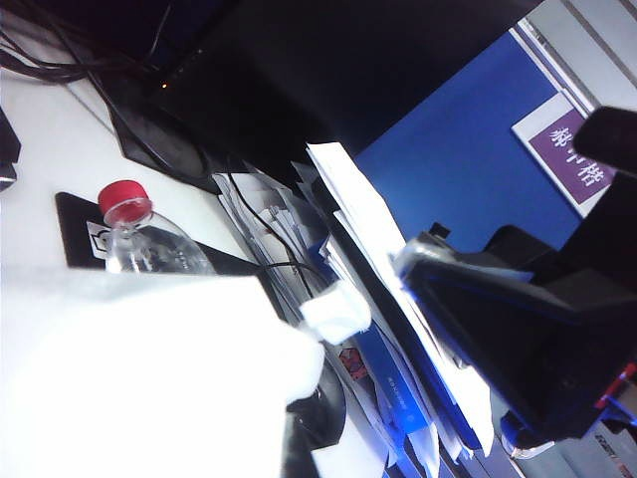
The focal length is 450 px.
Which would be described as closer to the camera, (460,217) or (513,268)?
(513,268)

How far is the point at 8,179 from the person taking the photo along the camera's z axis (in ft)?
0.803

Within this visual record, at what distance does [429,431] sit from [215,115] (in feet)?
1.382

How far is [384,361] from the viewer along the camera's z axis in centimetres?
48.7

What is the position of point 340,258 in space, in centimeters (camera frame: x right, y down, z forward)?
(1.5, 2.0, 48.5)

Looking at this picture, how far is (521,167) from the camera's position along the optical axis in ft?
2.182

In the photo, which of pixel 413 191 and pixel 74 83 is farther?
pixel 413 191

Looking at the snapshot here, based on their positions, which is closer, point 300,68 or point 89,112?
point 89,112

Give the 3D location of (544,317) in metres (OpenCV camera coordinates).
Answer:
(0.077, 0.027, 0.161)

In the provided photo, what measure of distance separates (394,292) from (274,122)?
256 millimetres

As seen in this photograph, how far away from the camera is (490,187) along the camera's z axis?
0.680 m

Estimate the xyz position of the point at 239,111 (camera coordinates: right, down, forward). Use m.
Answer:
(-0.099, -0.147, 0.514)

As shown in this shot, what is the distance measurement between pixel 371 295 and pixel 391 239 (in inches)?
5.14

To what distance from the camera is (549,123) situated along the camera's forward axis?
0.652 meters

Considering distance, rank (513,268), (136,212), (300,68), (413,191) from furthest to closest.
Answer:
(413,191) > (300,68) > (136,212) > (513,268)

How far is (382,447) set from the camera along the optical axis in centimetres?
50.0

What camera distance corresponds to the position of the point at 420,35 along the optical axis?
546 millimetres

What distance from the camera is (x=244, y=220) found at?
523mm

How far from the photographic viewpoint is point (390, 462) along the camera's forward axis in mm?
508

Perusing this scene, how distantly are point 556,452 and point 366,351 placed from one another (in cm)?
46.4

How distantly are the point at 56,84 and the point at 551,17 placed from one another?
69.1 cm

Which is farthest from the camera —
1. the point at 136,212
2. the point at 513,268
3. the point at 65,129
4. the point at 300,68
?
the point at 300,68

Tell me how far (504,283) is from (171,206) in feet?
1.176
